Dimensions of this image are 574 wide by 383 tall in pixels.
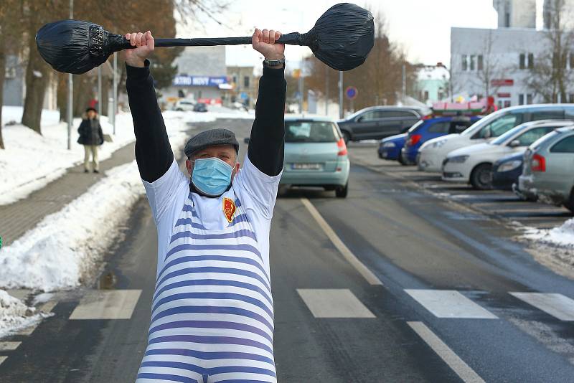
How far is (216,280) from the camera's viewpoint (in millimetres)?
3625

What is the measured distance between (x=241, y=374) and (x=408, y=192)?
21.1 m

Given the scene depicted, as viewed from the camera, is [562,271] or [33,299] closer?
[33,299]

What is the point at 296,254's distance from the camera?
46.1ft

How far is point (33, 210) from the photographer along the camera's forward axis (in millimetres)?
18547

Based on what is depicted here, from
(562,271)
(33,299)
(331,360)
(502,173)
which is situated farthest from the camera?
(502,173)

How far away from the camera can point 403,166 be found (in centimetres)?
3500

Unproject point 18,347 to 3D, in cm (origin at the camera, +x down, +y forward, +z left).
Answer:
(116, 826, 201)

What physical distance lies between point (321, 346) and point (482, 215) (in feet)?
39.1

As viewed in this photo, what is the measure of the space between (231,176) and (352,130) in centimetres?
4376

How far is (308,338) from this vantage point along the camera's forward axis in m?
8.62

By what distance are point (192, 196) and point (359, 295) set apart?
710 cm

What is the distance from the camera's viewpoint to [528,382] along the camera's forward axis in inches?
287

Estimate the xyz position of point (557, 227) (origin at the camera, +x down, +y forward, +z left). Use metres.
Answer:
(0.54, 16.56, -4.05)

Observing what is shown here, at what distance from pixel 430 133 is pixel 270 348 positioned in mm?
29617

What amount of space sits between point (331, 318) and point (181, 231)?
233 inches

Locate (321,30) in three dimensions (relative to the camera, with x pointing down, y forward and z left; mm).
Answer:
(-548, 3764, -116)

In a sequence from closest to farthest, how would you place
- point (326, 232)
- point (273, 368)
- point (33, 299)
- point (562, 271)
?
point (273, 368)
point (33, 299)
point (562, 271)
point (326, 232)

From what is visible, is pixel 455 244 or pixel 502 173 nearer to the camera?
pixel 455 244

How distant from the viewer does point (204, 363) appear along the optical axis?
352 cm

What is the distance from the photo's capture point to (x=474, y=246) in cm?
1525

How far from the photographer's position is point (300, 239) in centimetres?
1559

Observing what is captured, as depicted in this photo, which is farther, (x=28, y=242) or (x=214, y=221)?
(x=28, y=242)
